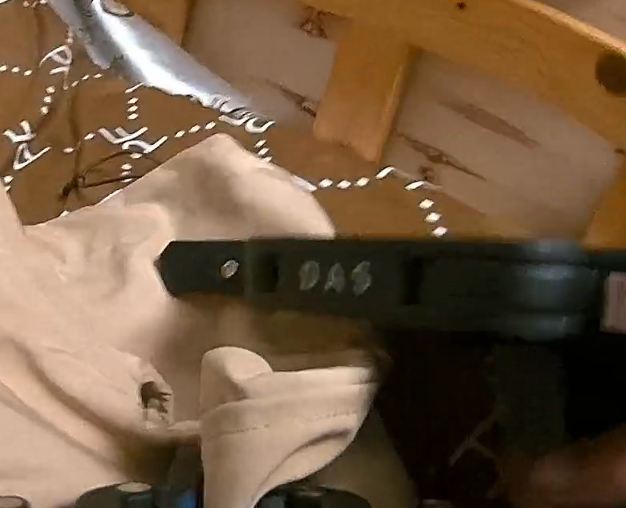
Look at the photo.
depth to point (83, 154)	30.5 centimetres
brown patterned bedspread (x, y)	(28, 88)
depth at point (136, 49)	39.6 centimetres
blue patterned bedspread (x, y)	blue patterned bedspread not visible
